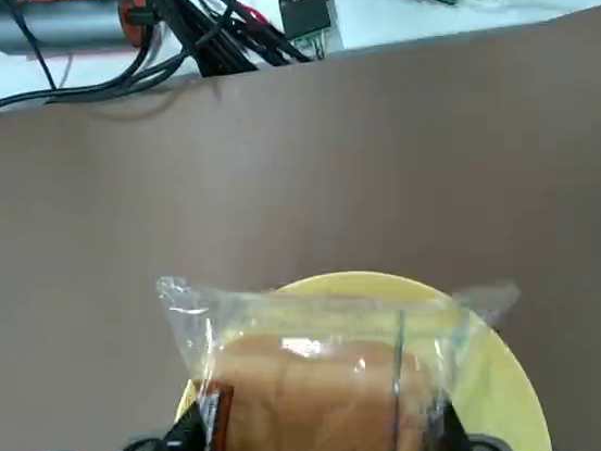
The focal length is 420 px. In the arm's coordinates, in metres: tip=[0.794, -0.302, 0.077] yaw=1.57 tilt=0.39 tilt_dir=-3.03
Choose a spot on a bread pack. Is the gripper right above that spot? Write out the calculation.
Bread pack: pixel (315, 410)
Going straight down, the gripper lands at: (327, 400)
Error right in the picture ~ -0.001 m
Error up in the picture ~ -0.002 m
Picture right, in the arm's axes = (cos(yaw), sin(yaw)) = (cos(1.57), sin(1.57)) = (0.001, 1.000)
Picture up, in the arm's axes = (-sin(yaw), cos(yaw)) = (-1.000, 0.001)
Move = error right * picture right + error up * picture up = -0.001 * (0.001, 1.000) + (-0.002) * (-1.000, 0.001) = (0.002, -0.001) m
Target = tip + move = (0.794, -0.302) + (0.002, -0.001) = (0.796, -0.303) m
Length of the move = sqrt(0.002**2 + (-0.001)**2) = 0.002 m
Lined up (within 0.02 m)? 0.002 < 0.02, so yes
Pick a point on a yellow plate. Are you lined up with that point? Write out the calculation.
Yellow plate: pixel (499, 377)
Going straight down, the gripper lands at: (327, 400)
Error right in the picture ~ 0.080 m
Error up in the picture ~ 0.007 m
Picture right, in the arm's axes = (cos(yaw), sin(yaw)) = (cos(1.57), sin(1.57)) = (0.001, 1.000)
Picture up, in the arm's axes = (-sin(yaw), cos(yaw)) = (-1.000, 0.001)
Move = error right * picture right + error up * picture up = 0.080 * (0.001, 1.000) + 0.007 * (-1.000, 0.001) = (-0.007, 0.080) m
Target = tip + move = (0.794, -0.302) + (-0.007, 0.080) = (0.787, -0.222) m
Length of the move = sqrt((-0.007)**2 + 0.080**2) = 0.080 m
Lined up (within 0.02 m)? 0.080 >= 0.02, so no
